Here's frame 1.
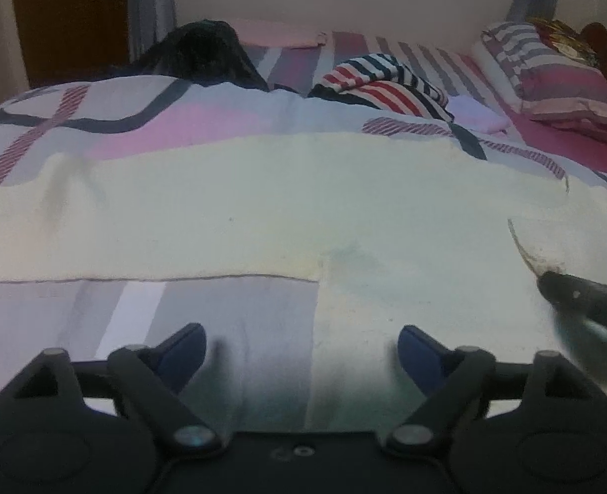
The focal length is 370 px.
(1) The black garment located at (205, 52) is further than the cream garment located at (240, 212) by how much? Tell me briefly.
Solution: Something like 41.9 cm.
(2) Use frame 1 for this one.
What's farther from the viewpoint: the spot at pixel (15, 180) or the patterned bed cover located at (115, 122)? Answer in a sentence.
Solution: The patterned bed cover located at (115, 122) sits farther back.
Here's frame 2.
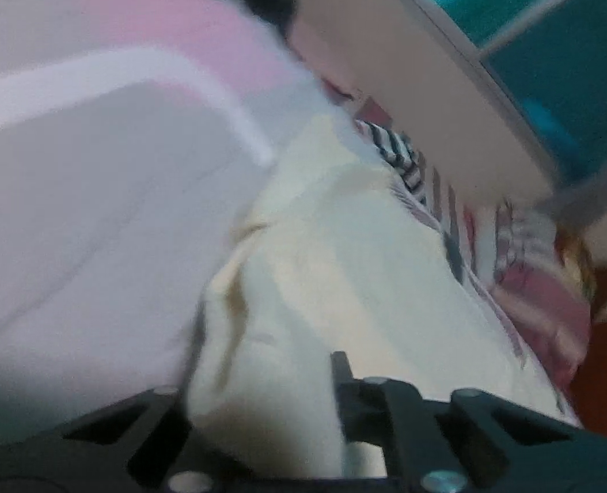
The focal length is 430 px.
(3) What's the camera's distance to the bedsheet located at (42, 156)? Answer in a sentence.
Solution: The camera is 12.5 cm from the bedsheet located at (42, 156).
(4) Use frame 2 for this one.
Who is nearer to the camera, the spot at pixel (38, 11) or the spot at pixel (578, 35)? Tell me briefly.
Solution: Going with the spot at pixel (38, 11).
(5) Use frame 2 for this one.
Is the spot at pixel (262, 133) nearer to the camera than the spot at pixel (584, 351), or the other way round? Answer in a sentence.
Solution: The closer one is the spot at pixel (262, 133).
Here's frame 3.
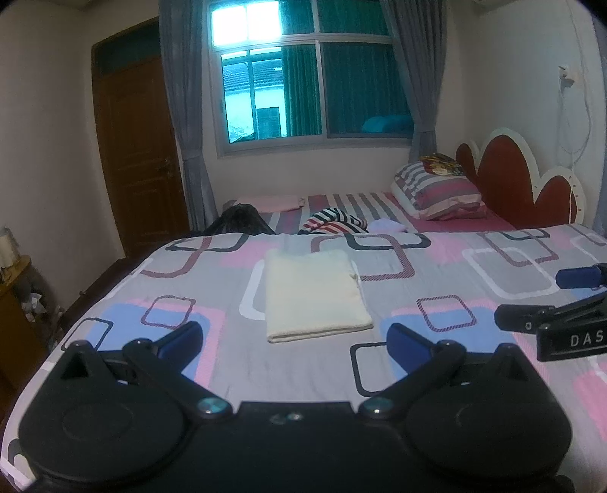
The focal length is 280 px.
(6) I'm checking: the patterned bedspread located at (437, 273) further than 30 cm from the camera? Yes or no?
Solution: Yes
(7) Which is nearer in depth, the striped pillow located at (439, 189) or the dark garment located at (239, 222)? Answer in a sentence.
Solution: I'd say the dark garment.
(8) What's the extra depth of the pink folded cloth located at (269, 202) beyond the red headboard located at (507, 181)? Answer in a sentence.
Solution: It's 70.8 cm farther away.
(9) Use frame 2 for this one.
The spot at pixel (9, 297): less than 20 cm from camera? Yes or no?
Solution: Yes
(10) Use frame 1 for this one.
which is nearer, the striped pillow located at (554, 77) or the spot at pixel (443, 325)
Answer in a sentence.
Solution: It's the spot at pixel (443, 325).
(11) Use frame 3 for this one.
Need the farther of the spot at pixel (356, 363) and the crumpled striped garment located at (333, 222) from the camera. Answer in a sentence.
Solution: That's the crumpled striped garment located at (333, 222).
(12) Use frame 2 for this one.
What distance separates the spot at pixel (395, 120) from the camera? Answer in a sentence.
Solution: It's roughly 176.1 cm from the lens.
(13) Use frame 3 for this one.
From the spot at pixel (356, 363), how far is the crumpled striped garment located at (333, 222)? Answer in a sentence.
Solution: It's about 94.0 cm.
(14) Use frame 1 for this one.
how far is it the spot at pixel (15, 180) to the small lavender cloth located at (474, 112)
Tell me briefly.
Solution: About 109.7 cm, straight-line.
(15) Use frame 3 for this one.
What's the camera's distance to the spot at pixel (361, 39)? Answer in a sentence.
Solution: Its depth is about 176.9 cm.
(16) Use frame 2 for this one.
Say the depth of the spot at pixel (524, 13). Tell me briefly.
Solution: 147.1 cm.
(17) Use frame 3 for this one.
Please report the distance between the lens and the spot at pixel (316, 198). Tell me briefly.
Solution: Around 221.8 cm.
